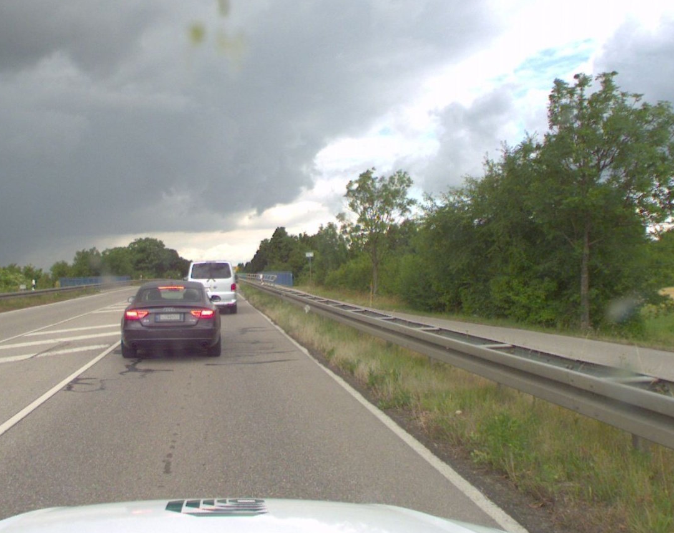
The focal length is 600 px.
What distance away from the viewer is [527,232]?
18.7 metres

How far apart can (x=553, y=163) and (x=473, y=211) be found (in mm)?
4392

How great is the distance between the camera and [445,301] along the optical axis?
22.0 metres

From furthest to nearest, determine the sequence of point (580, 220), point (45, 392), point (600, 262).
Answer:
point (580, 220), point (600, 262), point (45, 392)

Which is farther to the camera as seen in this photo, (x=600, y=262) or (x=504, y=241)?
(x=504, y=241)

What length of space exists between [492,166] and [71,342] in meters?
12.2

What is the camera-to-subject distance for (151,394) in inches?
288

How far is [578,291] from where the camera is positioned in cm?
1648

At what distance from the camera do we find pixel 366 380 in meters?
8.08

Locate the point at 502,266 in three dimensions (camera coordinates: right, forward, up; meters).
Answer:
(4.54, 19.05, 0.01)

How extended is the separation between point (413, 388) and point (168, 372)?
12.7 feet

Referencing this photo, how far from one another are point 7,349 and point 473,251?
45.6ft

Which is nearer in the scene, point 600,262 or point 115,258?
point 600,262

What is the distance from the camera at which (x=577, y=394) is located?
4.81 meters

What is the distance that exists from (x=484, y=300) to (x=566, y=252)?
3.61 meters

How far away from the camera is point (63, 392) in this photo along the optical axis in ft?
23.7

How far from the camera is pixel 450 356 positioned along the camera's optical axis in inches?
278

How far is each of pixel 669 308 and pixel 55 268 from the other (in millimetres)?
69024

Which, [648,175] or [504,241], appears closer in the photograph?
[648,175]

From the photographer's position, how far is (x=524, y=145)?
15.9 m

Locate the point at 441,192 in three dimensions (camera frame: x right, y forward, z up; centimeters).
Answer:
(294, 1976, 225)

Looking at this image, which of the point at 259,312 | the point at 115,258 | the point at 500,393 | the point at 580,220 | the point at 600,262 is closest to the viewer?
the point at 500,393

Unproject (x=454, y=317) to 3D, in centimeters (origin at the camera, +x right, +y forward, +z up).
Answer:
(321, 1909, -150)
